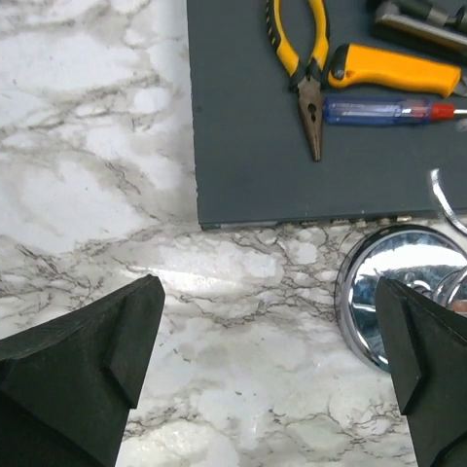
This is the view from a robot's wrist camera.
[request] In the approach direction, what's the distance between the fingertips and the screwdriver near <361, 111>? Report lengths in centimeters.
[reply] ~21.6 cm
[request] How far is the dark tool tray near <257, 174> from me, looking through this camera? Report lengths in centimeters.
[reply] ~32.3 cm
[request] Where does the screwdriver near <361, 111> sit, left or right, with respect to the gripper?
[reply] Right
